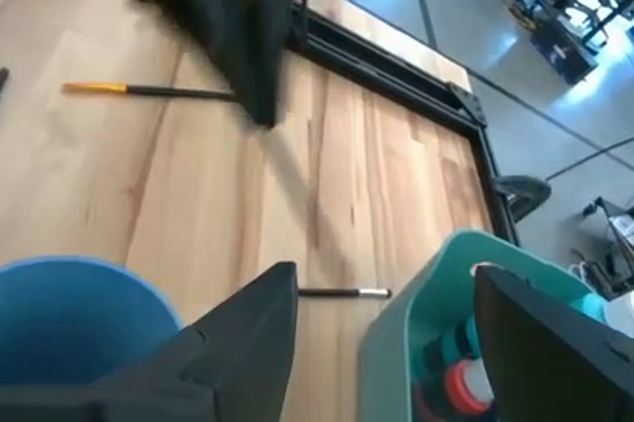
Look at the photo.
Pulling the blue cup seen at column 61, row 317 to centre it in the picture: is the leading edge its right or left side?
right
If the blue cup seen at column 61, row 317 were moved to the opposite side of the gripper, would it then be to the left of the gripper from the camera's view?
no
